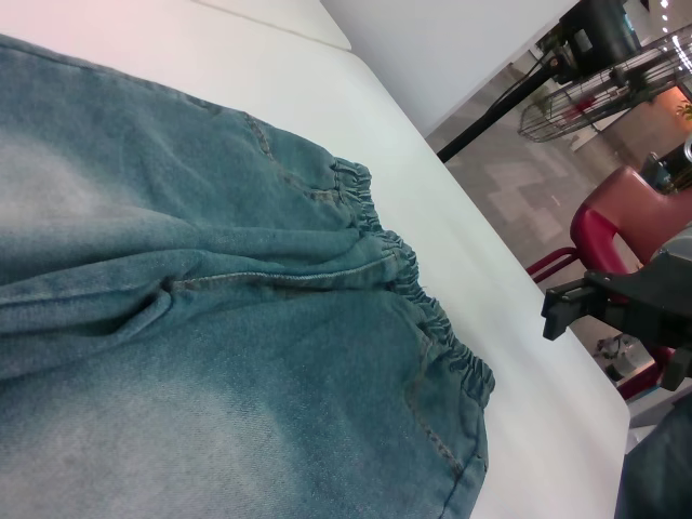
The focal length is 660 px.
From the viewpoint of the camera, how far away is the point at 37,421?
0.245 metres

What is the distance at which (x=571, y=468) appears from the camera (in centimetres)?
56.5

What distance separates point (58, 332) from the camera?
0.836 feet

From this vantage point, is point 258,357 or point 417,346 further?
point 417,346

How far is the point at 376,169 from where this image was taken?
2.226 feet

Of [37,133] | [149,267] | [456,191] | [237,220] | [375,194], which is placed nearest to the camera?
[149,267]

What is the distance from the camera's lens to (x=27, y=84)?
0.358 m

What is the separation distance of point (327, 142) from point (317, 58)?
7.18 inches

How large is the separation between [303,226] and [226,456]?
0.690ft

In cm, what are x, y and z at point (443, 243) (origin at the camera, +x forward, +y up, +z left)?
(68.6, 2.0, -10.9)

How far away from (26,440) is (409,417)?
0.247m

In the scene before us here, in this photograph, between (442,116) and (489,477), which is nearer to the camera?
(489,477)

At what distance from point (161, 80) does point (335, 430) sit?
275 mm

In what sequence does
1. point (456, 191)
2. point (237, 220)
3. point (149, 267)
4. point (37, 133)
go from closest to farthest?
1. point (149, 267)
2. point (37, 133)
3. point (237, 220)
4. point (456, 191)

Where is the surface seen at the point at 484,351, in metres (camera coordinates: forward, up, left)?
(0.587, -0.080, -0.130)

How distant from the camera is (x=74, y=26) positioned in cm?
43.0

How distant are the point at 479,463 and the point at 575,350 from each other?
15.18 inches

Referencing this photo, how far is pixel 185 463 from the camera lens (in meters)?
0.282

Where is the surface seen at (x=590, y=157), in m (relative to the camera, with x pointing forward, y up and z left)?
(3.524, 0.560, -1.336)

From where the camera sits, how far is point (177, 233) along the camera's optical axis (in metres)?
0.334

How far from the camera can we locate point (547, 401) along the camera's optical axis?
24.43 inches

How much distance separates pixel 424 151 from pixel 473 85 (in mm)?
141

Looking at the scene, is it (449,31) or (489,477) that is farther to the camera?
(449,31)
